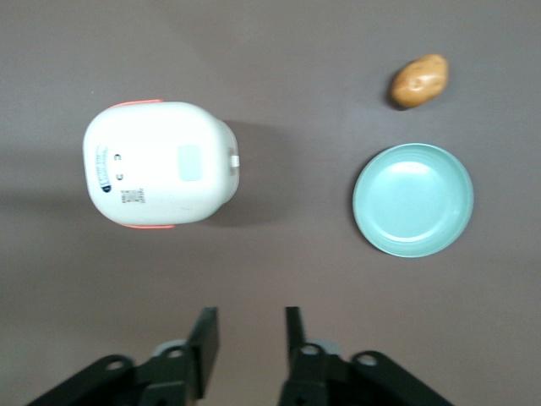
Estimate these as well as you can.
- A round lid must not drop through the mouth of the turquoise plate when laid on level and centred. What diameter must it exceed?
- approximately 7 inches
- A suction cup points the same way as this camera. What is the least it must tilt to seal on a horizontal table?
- approximately 9°
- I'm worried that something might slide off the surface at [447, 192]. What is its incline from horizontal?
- approximately 13°
